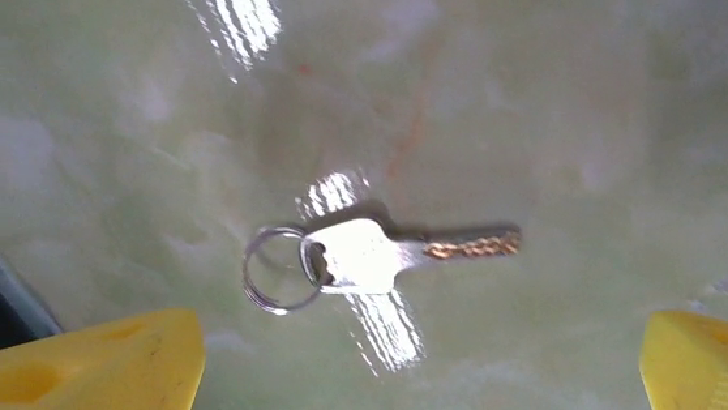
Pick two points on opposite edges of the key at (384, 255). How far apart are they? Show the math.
Actual size ≈ 5.1 cm
Edges: (300, 255), (506, 255)
Size in pixels = 506 - 300 = 206 px
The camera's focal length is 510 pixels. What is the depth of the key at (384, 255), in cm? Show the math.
Depth = focal length * actual size / size in pixels = 510 * 5.1 / 206 = 12.6 cm
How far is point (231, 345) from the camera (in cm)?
14.2
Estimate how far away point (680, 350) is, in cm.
8.0
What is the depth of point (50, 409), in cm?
5.9
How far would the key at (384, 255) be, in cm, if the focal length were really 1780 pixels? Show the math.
Depth = focal length * actual size / size in pixels = 1780 * 5.1 / 206 = 44.1 cm
